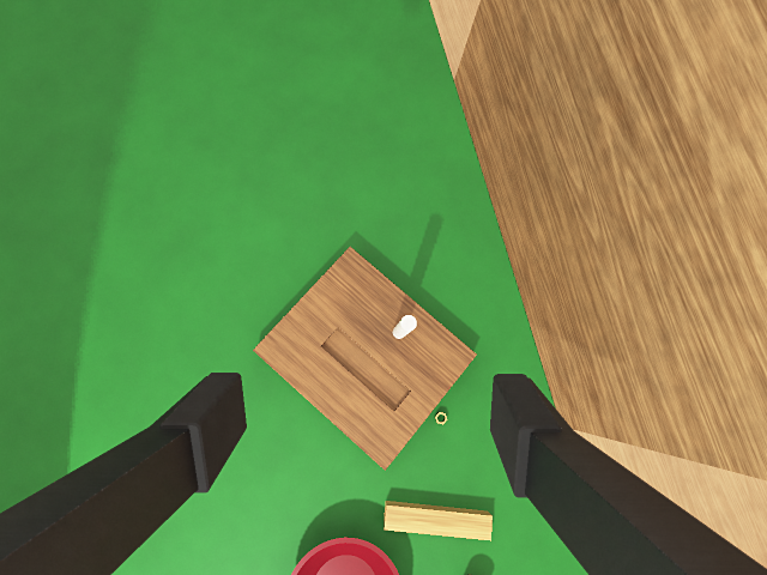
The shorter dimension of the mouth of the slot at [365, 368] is 23 millimetres.
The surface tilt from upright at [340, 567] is 90 degrees.
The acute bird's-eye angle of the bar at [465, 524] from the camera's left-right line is 6 degrees.
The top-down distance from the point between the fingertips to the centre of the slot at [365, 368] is 13 millimetres.
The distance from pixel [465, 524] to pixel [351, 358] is 165 millimetres.
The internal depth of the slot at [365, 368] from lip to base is 5 millimetres.
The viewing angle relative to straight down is 12 degrees.
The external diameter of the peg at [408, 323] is 11 millimetres.
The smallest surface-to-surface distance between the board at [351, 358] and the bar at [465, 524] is 27 millimetres.
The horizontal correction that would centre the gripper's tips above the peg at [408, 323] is 55 millimetres.
